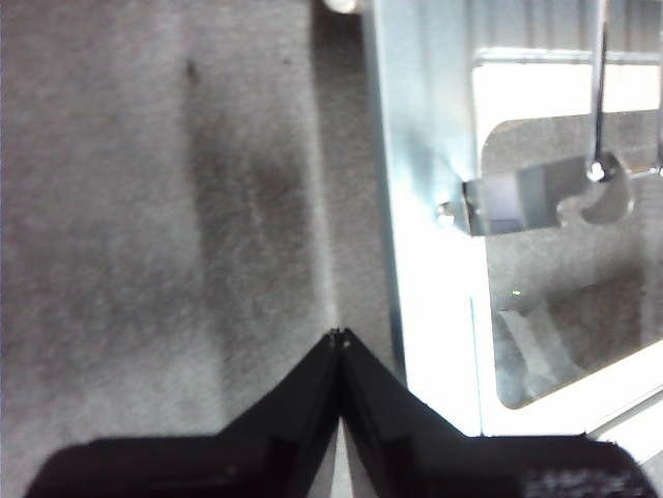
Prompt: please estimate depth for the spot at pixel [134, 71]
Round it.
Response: About 13 cm.

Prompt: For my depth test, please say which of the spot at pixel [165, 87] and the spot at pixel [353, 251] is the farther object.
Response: The spot at pixel [353, 251].

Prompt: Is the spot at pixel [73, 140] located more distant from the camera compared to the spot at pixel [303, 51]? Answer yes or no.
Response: No.

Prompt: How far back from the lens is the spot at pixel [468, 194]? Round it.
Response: About 13 cm.

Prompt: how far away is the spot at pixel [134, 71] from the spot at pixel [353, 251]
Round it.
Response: About 9 cm.

